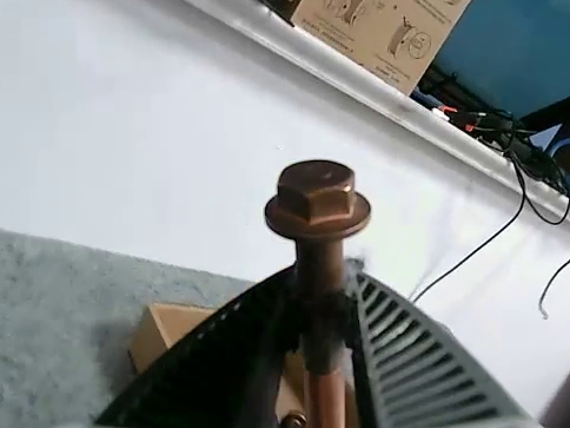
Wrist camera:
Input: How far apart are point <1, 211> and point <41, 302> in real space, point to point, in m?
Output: Point <1, 211> and point <41, 302> are 0.103 meters apart.
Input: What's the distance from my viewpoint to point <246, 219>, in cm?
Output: Along the camera's viewing axis, point <246, 219> is 57.7 centimeters out.
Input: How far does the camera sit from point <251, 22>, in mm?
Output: The estimated depth of point <251, 22> from the camera is 446 millimeters.
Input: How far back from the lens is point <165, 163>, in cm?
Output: Point <165, 163> is at a depth of 50.4 centimeters.
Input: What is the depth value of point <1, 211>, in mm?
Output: In this image, the depth of point <1, 211> is roughly 462 millimeters.
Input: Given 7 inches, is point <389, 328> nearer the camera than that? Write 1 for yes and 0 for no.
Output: 1
